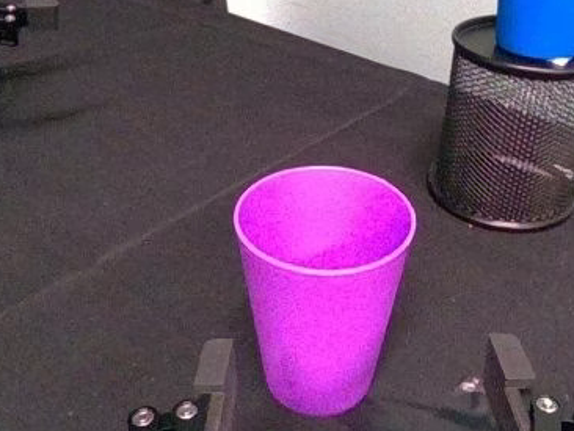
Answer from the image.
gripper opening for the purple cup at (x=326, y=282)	5.4 centimetres
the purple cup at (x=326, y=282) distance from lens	18.8 centimetres
